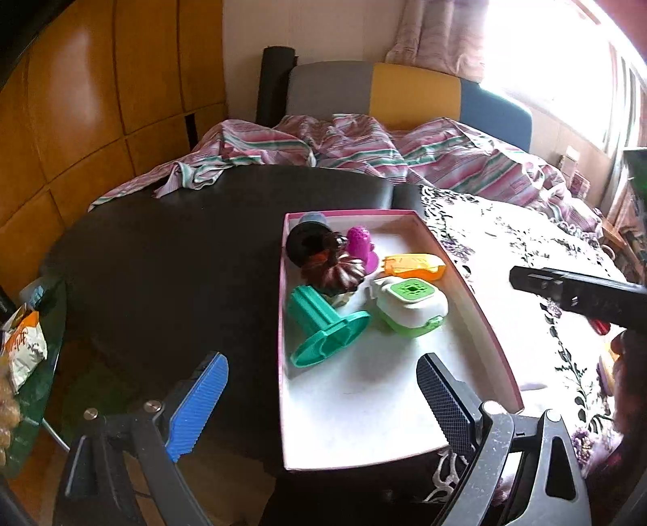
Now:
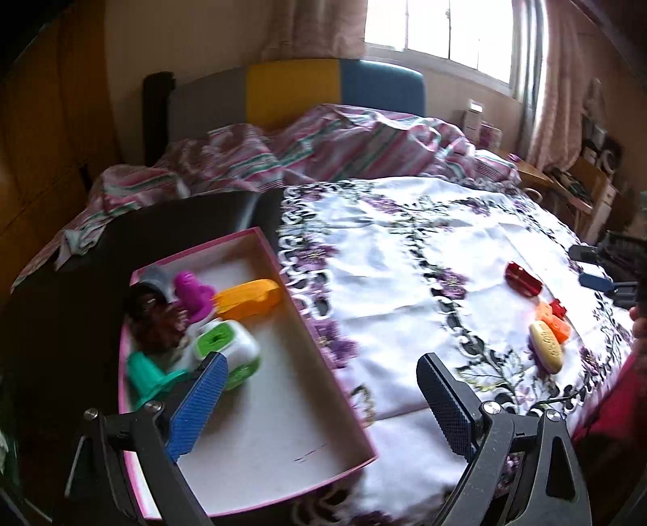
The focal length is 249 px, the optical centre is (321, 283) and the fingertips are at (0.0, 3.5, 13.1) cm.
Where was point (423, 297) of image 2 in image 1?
[534, 307]
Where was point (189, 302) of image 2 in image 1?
[362, 254]
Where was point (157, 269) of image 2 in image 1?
[322, 217]
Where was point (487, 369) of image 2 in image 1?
[572, 376]
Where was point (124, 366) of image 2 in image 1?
[285, 297]
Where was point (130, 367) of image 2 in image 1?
[302, 299]
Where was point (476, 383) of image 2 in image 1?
[565, 383]
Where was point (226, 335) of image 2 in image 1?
[423, 288]
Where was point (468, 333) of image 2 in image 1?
[562, 344]
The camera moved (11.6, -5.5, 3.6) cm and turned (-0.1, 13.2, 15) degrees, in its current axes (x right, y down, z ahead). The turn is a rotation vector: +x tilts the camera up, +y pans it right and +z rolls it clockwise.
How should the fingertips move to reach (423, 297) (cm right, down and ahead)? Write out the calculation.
In image 1: (534, 307)
Lens distortion: too large to triangulate
Depth by eye ≈ 28.7 cm
Right of the camera ≈ 12.5 cm
Down from the camera ≈ 1.7 cm
Offset = (right, down, depth) − fingertips = (12.5, 1.7, 28.7) − (0.0, 3.5, 13.1) = (12.5, -1.8, 15.6) cm
Between the fingers? no
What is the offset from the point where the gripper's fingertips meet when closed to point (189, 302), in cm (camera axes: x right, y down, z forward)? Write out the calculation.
In image 1: (362, 254)
Lens distortion: too large to triangulate
Depth by eye ≈ 24.9 cm
Right of the camera ≈ -14.8 cm
Down from the camera ≈ 2.1 cm
Offset = (right, down, depth) − fingertips = (-14.8, 2.1, 24.9) − (0.0, 3.5, 13.1) = (-14.8, -1.4, 11.8) cm
Between the fingers? no
